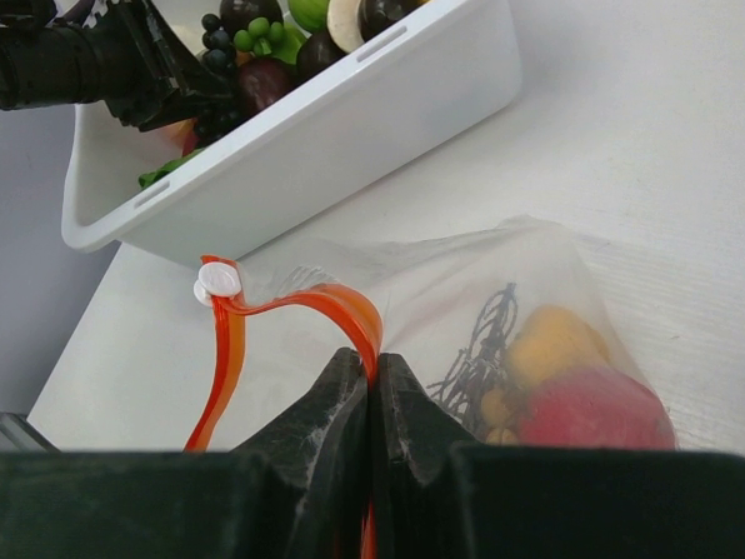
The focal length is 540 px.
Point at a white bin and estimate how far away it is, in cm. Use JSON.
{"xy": [431, 75], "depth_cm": 39.7}
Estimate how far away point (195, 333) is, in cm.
55.3
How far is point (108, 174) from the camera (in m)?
0.522
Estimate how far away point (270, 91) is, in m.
0.538
